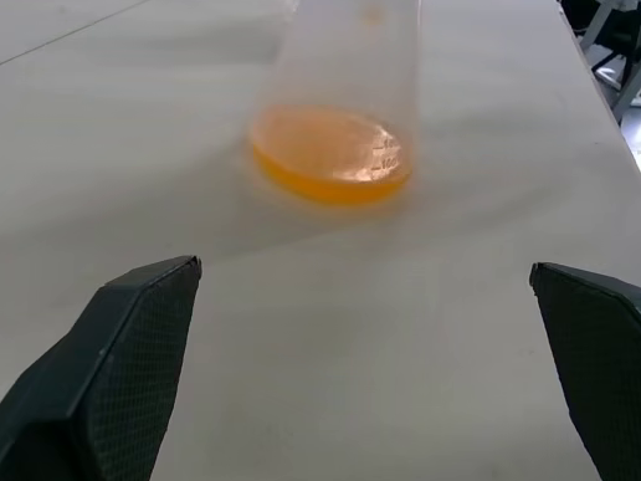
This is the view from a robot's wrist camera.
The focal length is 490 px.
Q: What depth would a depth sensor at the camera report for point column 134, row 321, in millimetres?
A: approximately 70 millimeters
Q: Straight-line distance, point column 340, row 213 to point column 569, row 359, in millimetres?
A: approximately 141 millimeters
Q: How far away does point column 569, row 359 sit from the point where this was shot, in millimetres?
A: approximately 86 millimeters
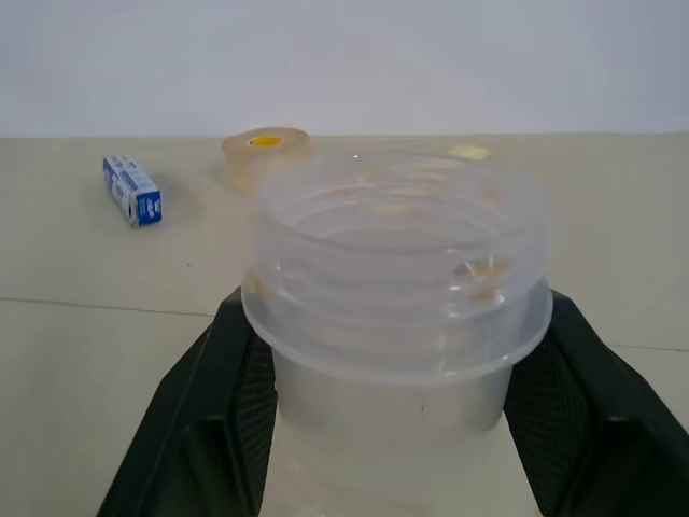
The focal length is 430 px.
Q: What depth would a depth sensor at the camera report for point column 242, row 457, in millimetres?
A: approximately 61 millimeters
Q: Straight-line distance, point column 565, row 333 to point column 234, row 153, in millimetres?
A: approximately 462 millimeters
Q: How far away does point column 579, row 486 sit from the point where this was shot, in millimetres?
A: approximately 63 millimeters
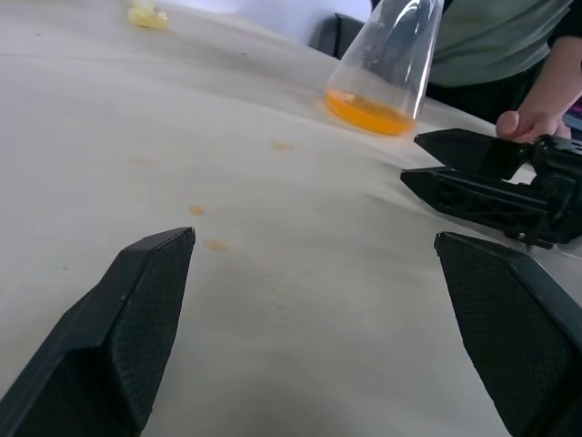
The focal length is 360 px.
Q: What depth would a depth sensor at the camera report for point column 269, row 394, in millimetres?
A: approximately 88 millimeters
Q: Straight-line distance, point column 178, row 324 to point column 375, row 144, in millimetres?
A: approximately 244 millimeters
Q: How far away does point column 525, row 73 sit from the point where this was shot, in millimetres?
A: approximately 804 millimeters
